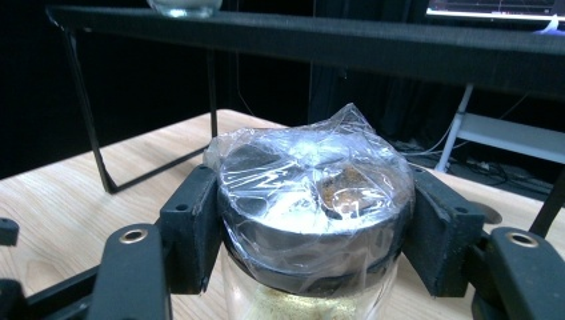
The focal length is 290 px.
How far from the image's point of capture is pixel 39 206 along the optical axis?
1.145 feet

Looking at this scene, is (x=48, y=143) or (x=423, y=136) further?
(x=423, y=136)

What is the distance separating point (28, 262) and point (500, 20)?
6.077 feet

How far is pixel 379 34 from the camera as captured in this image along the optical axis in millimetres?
128

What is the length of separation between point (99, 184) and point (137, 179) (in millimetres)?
50

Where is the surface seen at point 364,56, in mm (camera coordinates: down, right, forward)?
(-48, 38, 134)

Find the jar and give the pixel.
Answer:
(313, 200)

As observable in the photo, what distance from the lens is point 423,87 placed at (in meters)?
1.85

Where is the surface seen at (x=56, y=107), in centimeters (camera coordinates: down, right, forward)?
(-19.1, -81.9, 104.4)

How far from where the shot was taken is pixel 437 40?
4.63 inches

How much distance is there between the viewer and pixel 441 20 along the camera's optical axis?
1550 millimetres

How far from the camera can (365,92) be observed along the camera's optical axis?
6.458ft

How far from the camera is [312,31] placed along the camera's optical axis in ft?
0.47

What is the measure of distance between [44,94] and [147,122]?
0.39 m

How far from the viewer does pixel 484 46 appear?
0.357ft

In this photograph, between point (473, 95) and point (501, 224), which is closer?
point (501, 224)

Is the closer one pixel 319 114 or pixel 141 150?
pixel 141 150

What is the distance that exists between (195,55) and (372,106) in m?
1.27
